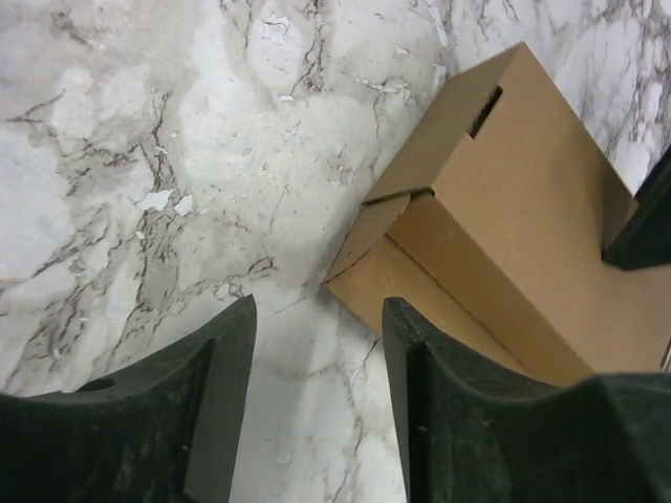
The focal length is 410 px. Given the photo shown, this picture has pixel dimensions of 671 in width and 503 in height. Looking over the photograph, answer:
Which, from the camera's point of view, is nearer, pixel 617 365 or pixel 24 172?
pixel 24 172

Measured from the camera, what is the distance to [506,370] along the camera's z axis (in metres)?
0.08

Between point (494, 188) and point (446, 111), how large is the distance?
0.05 m

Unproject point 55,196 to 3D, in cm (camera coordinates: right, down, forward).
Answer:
(-10.2, -2.0, 14.7)

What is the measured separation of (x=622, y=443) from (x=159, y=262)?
0.16 m

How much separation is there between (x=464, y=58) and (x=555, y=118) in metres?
0.07

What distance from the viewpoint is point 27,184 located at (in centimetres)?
14.3

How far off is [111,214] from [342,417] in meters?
0.13

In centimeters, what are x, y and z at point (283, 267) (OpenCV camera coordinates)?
(-2.4, 0.6, 18.4)

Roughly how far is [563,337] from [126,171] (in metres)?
0.20

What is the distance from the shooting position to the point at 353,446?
7.74 inches

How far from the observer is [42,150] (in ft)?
0.48

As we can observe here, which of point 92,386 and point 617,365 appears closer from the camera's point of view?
point 92,386

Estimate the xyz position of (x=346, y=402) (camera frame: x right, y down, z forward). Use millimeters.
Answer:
(4, 71, 196)

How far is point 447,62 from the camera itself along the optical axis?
9.06 inches

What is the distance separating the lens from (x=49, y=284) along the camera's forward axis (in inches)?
5.73

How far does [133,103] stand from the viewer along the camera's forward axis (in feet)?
0.52

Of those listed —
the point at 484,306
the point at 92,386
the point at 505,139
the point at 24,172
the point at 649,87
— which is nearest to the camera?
the point at 92,386

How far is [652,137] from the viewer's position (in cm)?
32.1

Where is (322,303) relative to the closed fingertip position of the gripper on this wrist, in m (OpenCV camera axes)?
(0.000, 0.005, 0.043)

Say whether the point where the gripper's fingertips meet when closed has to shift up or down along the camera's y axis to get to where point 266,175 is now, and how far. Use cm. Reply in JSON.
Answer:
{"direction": "up", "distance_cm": 5.3}

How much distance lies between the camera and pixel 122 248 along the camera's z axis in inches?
6.14

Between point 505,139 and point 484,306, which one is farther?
point 484,306

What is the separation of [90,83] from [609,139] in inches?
12.72

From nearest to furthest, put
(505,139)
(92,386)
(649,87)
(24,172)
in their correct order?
(92,386)
(24,172)
(505,139)
(649,87)

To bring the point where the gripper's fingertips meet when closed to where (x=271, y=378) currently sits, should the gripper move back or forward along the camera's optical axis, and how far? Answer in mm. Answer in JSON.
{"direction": "forward", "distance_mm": 31}

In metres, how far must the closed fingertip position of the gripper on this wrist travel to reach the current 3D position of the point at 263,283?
0.04
